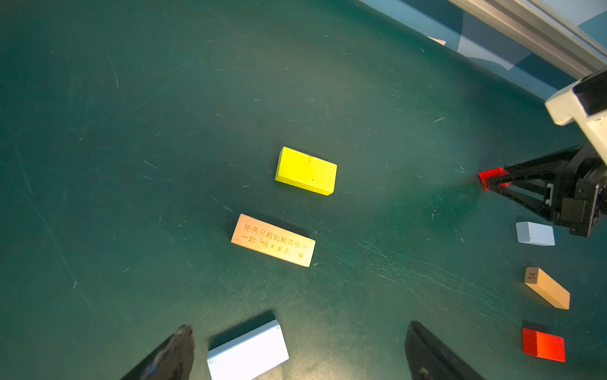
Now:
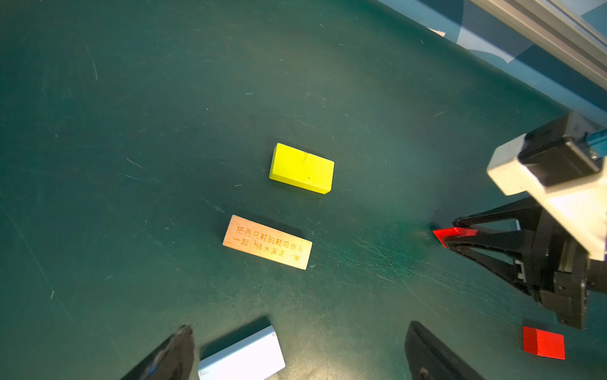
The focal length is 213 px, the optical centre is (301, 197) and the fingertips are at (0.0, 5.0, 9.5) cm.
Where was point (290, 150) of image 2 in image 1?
[295, 153]
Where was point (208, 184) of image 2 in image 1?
[218, 184]
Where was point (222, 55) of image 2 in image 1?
[232, 64]
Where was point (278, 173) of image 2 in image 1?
[284, 175]
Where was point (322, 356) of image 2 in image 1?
[324, 351]
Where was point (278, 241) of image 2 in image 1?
[283, 239]
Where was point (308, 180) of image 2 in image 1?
[312, 182]
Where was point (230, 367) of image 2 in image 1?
[237, 357]
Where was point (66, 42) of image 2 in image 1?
[91, 54]
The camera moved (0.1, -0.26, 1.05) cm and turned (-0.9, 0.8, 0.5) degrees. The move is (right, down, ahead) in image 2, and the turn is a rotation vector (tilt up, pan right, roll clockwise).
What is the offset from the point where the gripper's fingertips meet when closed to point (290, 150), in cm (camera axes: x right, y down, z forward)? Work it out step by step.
Same point in image 1: (295, 153)
Lens distortion: small
Corrected for the turn = (295, 153) rotated by (0.9, -0.8, -0.5) degrees = (292, 150)
Disparity in x = 292 - 290 = 2 px, too small to triangulate
Estimated depth ≈ 19.3 cm
Right of the camera ≈ -1.0 cm
Down from the camera ≈ -4.0 cm
Offset = (right, down, depth) - fingertips = (-1.0, -4.0, 19.3) - (0.0, 5.0, 9.5) = (-1.0, -9.0, 9.8) cm
Between the fingers? no
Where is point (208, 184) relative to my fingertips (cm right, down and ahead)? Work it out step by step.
Same point in image 1: (218, 184)
Lens distortion: small
Corrected for the turn = (218, 184) rotated by (0.9, -0.8, -0.5) degrees = (214, 181)
Disparity in x = 214 - 208 = 6 px, too small to triangulate
Estimated depth ≈ 18.4 cm
Right of the camera = (x - centre x) · depth / focal length = (208 - 301) · 18.4 / 213 = -8.0 cm
Down from the camera = (y - centre y) · depth / focal length = (184 - 197) · 18.4 / 213 = -1.1 cm
Offset = (right, down, depth) - fingertips = (-8.0, -1.1, 18.4) - (0.0, 5.0, 9.5) = (-8.0, -6.1, 8.9) cm
Between the fingers? no
